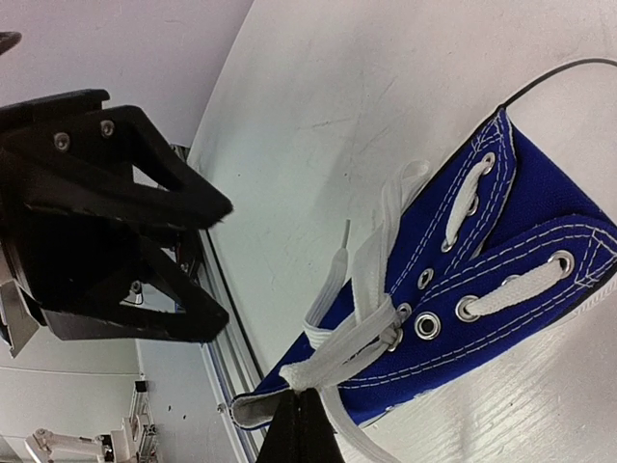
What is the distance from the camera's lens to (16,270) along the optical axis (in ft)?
0.334

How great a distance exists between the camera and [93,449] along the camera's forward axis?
0.659 meters

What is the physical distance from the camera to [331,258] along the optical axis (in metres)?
0.236

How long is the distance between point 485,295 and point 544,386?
0.069 m

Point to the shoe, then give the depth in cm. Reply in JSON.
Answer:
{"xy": [522, 240], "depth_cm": 8.8}

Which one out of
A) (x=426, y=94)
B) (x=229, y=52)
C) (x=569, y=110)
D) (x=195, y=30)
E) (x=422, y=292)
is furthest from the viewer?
(x=229, y=52)

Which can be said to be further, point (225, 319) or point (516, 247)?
point (225, 319)

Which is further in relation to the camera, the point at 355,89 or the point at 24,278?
the point at 355,89

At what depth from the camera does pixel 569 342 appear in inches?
4.08

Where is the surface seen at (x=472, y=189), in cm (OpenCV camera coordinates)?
(6.6, -1.6, 11.5)

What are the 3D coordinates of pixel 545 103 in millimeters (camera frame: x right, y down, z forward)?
(88, -46, 91)

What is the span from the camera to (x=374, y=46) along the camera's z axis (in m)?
0.221

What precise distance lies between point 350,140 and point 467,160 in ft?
0.391

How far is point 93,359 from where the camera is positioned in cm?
140.3

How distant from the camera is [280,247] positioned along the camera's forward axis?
0.960 ft

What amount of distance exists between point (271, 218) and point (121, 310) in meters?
0.206

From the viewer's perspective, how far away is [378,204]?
20.4 centimetres

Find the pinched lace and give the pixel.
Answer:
(361,337)

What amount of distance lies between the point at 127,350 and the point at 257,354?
1585 millimetres
